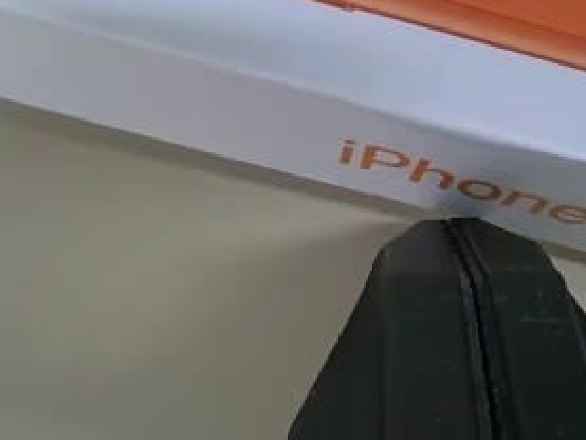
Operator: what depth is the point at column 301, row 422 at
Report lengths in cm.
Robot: 6.9
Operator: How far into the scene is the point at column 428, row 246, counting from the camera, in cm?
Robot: 8.0
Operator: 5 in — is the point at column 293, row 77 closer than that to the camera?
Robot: yes
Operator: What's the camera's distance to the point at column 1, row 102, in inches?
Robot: 4.0
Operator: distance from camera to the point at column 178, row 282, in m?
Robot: 0.099
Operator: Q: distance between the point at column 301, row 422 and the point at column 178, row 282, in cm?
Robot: 3.4
